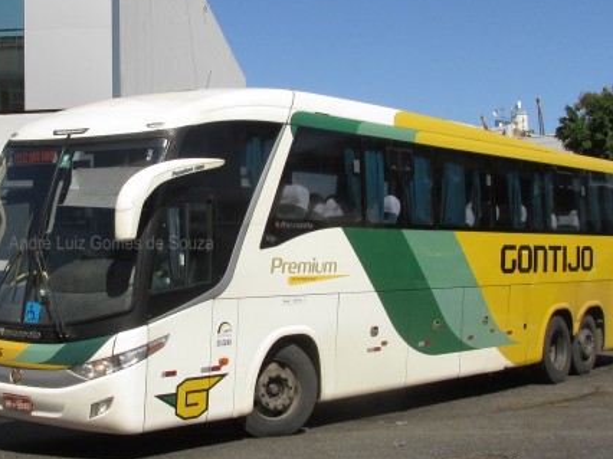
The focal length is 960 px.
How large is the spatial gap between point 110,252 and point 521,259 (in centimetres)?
715

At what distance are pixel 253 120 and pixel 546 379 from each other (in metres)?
7.38

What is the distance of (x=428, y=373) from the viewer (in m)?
12.0

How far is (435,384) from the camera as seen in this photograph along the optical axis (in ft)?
49.6

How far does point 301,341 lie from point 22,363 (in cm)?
300

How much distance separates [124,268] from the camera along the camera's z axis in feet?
27.7

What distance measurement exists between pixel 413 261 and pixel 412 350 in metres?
1.08

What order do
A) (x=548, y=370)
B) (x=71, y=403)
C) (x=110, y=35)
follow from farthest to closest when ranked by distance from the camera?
(x=110, y=35) → (x=548, y=370) → (x=71, y=403)

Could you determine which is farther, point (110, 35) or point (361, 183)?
point (110, 35)

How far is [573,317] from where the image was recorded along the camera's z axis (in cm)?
1517

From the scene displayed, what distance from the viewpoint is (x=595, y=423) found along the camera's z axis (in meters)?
10.9

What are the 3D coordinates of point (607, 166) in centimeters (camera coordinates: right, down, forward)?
(508, -107, 1645)

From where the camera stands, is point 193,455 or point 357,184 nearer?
point 193,455

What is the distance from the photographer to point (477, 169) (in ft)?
42.6

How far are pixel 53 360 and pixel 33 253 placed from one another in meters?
1.02

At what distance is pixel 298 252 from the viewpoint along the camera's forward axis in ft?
32.9

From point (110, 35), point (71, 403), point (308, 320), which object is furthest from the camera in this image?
point (110, 35)

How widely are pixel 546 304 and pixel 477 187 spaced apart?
2.56 m

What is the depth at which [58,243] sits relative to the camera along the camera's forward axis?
860cm

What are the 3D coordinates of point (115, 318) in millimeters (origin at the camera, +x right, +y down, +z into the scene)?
(-1658, 776, 8315)

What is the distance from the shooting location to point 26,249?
8.72 metres

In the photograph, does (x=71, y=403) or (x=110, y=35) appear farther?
(x=110, y=35)

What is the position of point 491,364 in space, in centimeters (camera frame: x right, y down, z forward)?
(250, 184, 1317)
